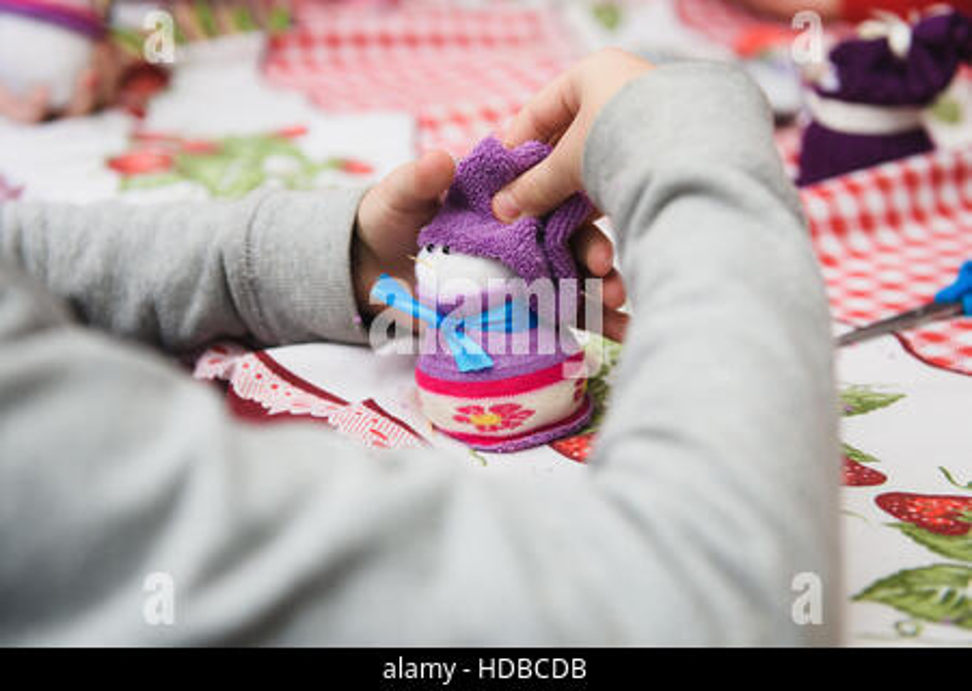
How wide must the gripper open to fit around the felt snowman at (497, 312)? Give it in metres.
~0.075 m
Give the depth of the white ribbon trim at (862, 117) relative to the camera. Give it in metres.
~0.895 m
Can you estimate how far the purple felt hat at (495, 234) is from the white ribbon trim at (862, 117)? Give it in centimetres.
~44.0 cm
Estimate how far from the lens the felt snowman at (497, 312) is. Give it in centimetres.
~54.6 cm
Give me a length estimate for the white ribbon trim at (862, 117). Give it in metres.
~0.071 m
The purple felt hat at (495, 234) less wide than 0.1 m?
Yep
